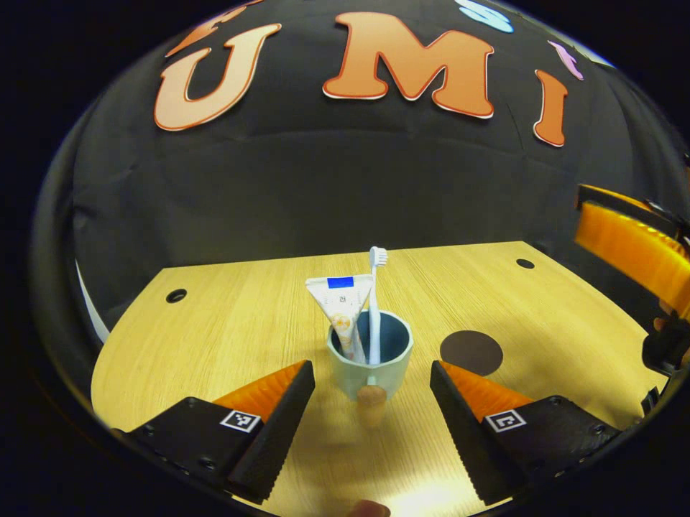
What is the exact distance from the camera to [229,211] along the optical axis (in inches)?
18.06

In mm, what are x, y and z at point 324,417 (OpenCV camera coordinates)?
(-31, 207, 205)

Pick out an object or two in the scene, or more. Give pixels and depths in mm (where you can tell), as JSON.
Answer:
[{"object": "wooden table", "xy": [236, 323], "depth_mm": 363}, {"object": "dark round coaster", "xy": [471, 352], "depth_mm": 266}, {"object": "toothpaste tube", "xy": [341, 301], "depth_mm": 160}, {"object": "pale blue cup", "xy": [386, 376]}, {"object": "white toothbrush", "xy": [375, 301]}]

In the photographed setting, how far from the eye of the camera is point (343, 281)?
165 millimetres

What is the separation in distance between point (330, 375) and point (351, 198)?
1.253 feet

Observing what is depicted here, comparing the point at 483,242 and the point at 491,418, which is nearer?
the point at 491,418

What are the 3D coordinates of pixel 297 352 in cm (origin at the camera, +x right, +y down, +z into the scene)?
(-7.2, 15.4, 30.7)

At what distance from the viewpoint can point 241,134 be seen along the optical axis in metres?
0.36

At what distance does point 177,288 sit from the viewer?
18.04 inches

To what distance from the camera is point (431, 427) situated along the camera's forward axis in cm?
17.6

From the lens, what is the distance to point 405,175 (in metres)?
0.45

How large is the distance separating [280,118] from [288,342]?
1.479 ft

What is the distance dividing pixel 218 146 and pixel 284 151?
14.8 cm

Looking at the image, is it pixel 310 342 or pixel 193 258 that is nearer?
pixel 310 342

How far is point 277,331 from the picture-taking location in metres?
0.35

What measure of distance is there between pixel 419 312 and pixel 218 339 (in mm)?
344

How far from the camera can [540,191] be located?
482 mm
